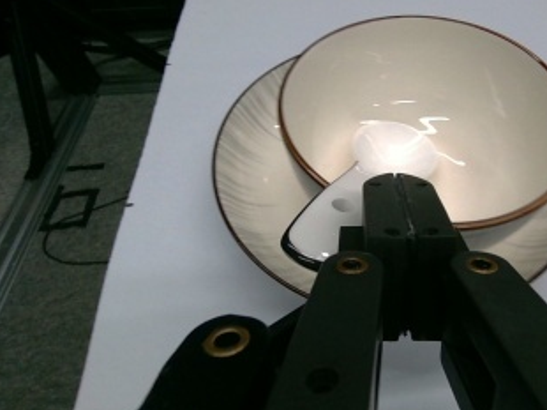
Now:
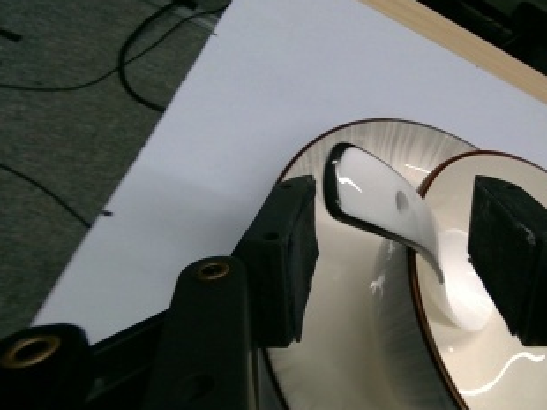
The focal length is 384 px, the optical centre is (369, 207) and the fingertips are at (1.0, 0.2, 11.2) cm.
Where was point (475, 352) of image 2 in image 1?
[451, 187]
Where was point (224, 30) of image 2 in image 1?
[175, 58]
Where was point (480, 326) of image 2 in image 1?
[431, 169]
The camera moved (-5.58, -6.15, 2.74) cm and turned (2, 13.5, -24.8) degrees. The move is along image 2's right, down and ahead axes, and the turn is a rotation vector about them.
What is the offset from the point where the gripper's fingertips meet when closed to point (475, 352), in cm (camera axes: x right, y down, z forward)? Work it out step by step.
Same point in image 1: (451, 187)
Lens distortion: small
Corrected for the turn = (451, 187) rotated by (-2, -13.5, 24.8) degrees = (360, 217)
Parallax in y = 217 - 352 = -135 px
Pixels from centre = 217 - 207 = 10 px
Depth = (focal length * move down - pixels from centre * move ahead) / parallax = (384 * (-6.15) - 10 * 2.74) / (-135) = (-2361.6 - 27.4) / (-135) = -2389 / (-135) = 17.7 cm
Right of the camera = (x - centre x) * depth / focal length = (475 - 369) * 17.7 / 384 = 4.9 cm
Down from the camera = (y - centre y) * depth / focal length = (352 - 207) * 17.7 / 384 = 6.7 cm
Offset = (right, down, depth) - fingertips = (4.9, 6.7, 17.7) - (1.0, 0.2, 11.2) = (3.9, 6.5, 6.5) cm
Is that point where the fingertips would close? no
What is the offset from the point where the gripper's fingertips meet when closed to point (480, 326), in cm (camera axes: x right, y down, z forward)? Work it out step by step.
Same point in image 1: (431, 169)
Lens distortion: small
Corrected for the turn = (431, 169) rotated by (-2, -13.5, 24.8) degrees = (350, 192)
Parallax in y = 192 - 326 = -134 px
Pixels from centre = 192 - 207 = -15 px
Depth = (focal length * move down - pixels from centre * move ahead) / parallax = (384 * (-6.15) - (-15) * 2.74) / (-134) = (-2361.6 - (-41.1)) / (-134) = -2320.5 / (-134) = 17.3 cm
Right of the camera = (x - centre x) * depth / focal length = (480 - 369) * 17.3 / 384 = 5.0 cm
Down from the camera = (y - centre y) * depth / focal length = (326 - 207) * 17.3 / 384 = 5.4 cm
Offset = (right, down, depth) - fingertips = (5.0, 5.4, 17.3) - (1.0, 0.2, 11.2) = (4.0, 5.2, 6.1) cm
Is that point where the fingertips would close? no
